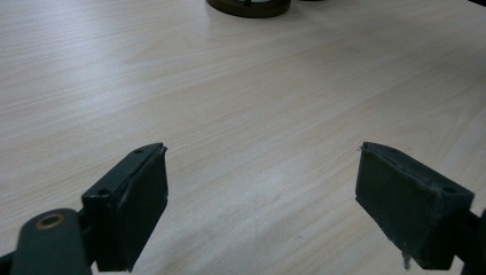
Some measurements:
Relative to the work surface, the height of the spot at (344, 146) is 0.0 centimetres.
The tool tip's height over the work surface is 3.5 centimetres.
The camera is 12.5 centimetres above the work surface.
